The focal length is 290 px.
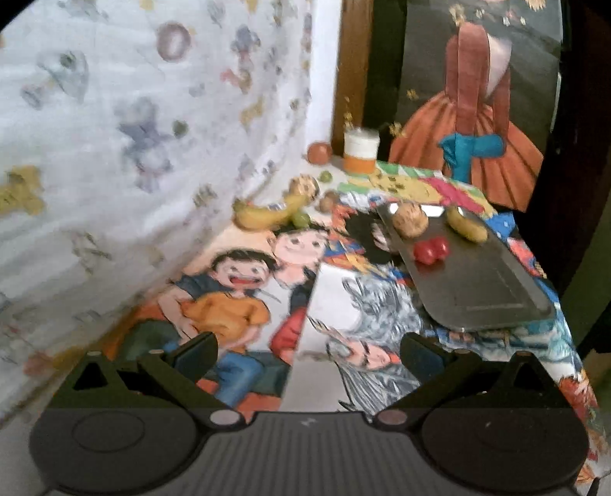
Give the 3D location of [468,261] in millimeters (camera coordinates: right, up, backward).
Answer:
(239, -17, -371)

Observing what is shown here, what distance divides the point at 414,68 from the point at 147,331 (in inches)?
38.75

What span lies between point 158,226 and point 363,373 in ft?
0.667

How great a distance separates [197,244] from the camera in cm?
28.2

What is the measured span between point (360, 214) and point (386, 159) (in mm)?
569

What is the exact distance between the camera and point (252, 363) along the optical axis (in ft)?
0.699

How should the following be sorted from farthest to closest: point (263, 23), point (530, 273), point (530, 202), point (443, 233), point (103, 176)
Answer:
point (530, 202), point (443, 233), point (530, 273), point (263, 23), point (103, 176)

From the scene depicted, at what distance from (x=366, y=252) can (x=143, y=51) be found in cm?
33.6

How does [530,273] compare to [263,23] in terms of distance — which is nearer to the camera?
[263,23]

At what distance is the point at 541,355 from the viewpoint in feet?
0.730

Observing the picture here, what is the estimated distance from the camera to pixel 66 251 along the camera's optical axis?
130 mm

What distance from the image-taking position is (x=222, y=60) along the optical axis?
0.232 m

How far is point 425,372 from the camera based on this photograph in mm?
104

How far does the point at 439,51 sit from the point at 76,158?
1001mm

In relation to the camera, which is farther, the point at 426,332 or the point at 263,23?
the point at 263,23

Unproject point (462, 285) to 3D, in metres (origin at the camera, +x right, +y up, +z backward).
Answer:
(0.200, -0.046, -0.323)

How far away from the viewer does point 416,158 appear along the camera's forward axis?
0.914 m

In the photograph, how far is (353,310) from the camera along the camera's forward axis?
0.269 m

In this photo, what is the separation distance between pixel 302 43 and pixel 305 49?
2.4cm

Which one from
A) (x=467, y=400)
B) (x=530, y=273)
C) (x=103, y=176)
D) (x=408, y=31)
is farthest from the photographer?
(x=408, y=31)

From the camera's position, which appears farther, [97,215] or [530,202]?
[530,202]

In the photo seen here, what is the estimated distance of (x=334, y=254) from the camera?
13.82 inches

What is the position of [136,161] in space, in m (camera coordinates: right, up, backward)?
(-0.122, 0.065, -0.176)
